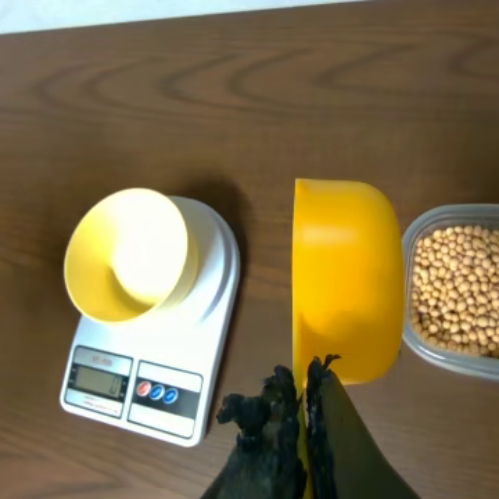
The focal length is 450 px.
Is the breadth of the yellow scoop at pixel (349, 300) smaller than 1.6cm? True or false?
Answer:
false
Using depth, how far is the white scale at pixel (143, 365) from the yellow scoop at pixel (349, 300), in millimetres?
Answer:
Straight-line distance, the white scale at pixel (143, 365) to the yellow scoop at pixel (349, 300): 347mm.
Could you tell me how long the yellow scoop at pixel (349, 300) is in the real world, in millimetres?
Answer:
The span of the yellow scoop at pixel (349, 300) along its longest direction is 53mm.
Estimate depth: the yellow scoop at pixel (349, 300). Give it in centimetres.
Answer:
Relative to the camera, the yellow scoop at pixel (349, 300) sits at a depth of 11.0cm.
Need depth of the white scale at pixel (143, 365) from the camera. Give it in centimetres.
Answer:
The white scale at pixel (143, 365) appears at a camera distance of 40.9cm.
